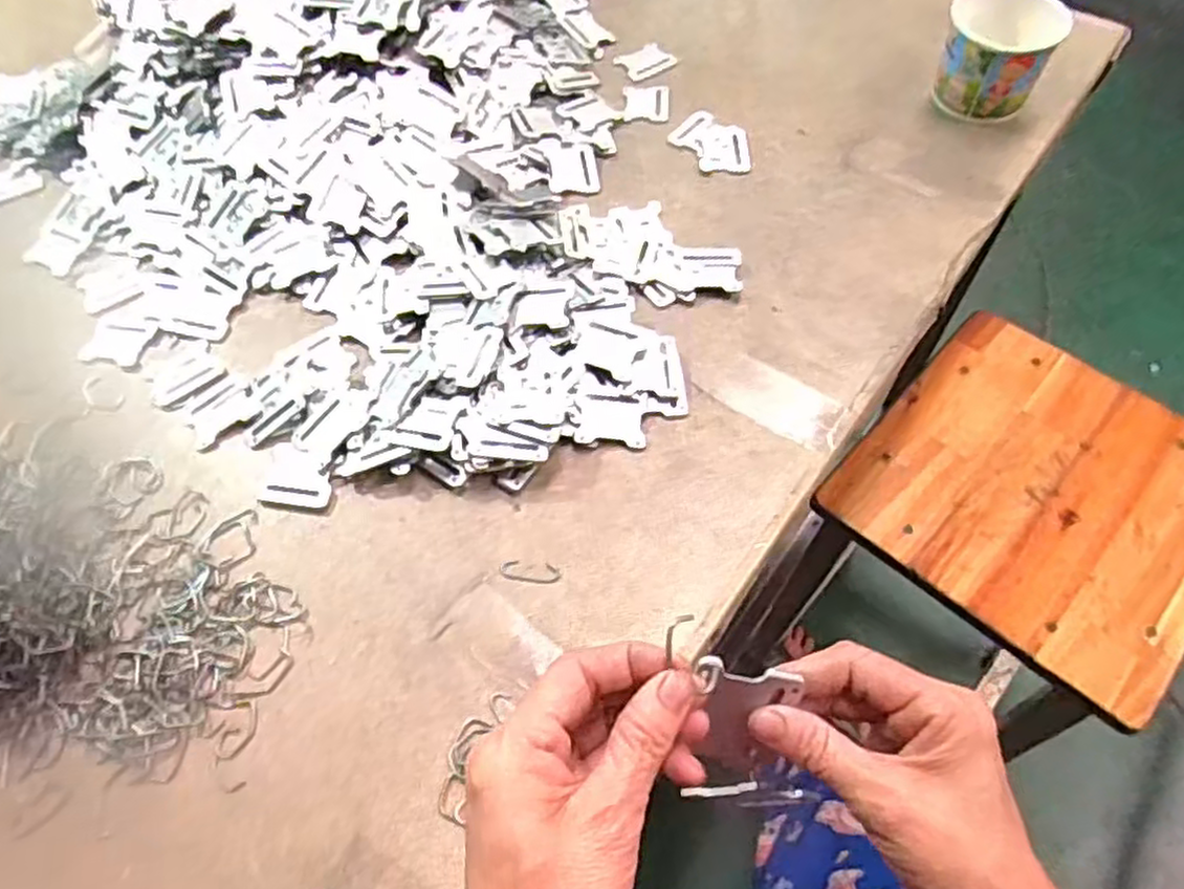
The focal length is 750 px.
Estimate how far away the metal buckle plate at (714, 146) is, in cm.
66.9
